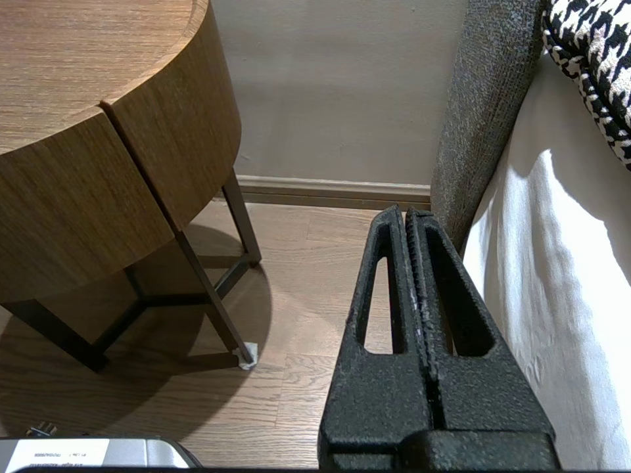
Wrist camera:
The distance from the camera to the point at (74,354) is 31 inches.
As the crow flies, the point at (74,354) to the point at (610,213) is 33 inches.
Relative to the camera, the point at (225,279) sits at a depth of 35 inches.
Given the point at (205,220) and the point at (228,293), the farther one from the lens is the point at (205,220).
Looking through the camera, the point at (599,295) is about 9 inches away.
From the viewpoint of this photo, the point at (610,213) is 9 inches away.
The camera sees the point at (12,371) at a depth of 32 inches.
